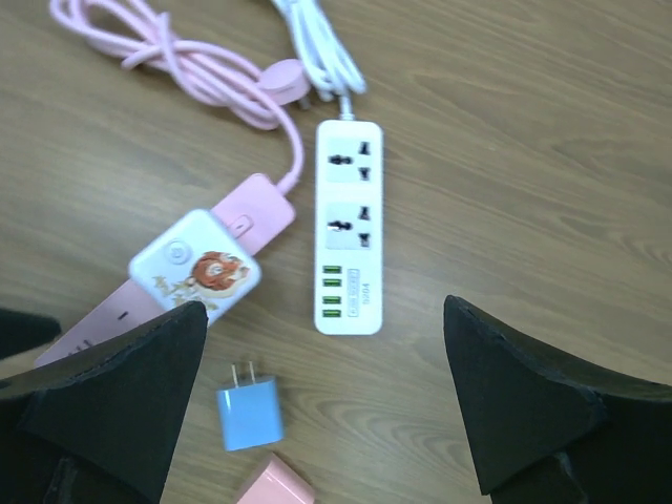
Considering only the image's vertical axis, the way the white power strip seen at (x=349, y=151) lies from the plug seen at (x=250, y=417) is up.
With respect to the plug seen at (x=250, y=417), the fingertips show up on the right side of the frame.
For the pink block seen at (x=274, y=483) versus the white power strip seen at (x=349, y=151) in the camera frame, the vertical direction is down.
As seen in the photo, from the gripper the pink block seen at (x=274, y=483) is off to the left.
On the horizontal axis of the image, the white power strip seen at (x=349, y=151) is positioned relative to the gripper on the right.
